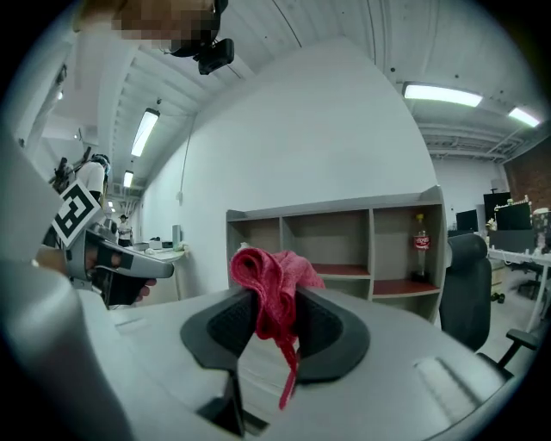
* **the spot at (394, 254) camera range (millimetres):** 392
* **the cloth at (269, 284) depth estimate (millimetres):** 87
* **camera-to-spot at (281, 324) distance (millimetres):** 83
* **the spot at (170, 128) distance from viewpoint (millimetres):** 1558
